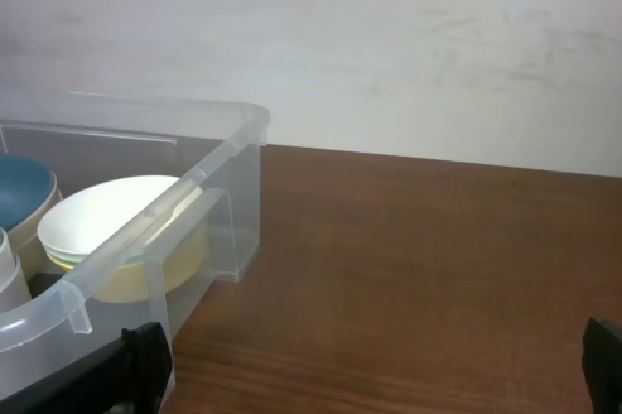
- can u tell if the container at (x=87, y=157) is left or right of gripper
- Left.
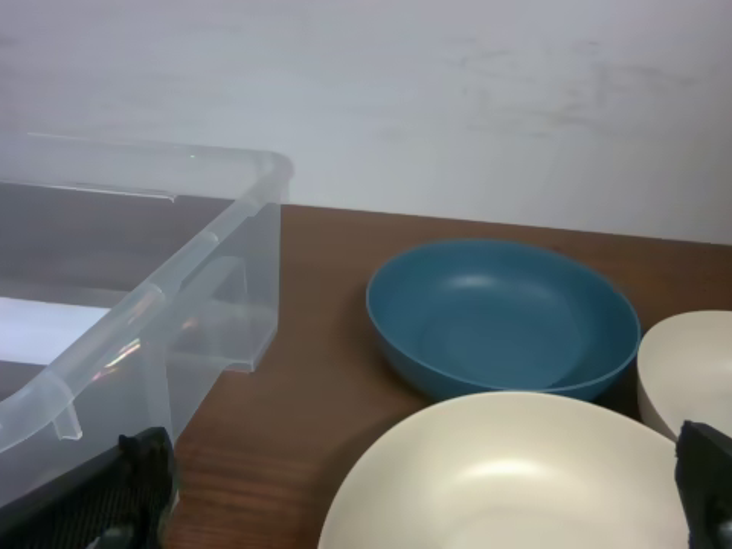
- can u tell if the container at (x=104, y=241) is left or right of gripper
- Left.
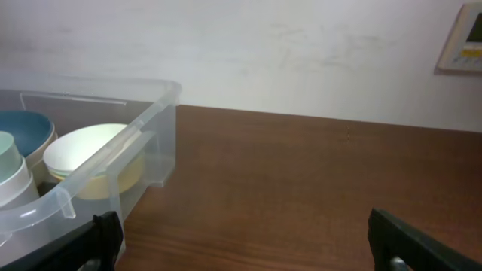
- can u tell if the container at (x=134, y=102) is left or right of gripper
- Left.
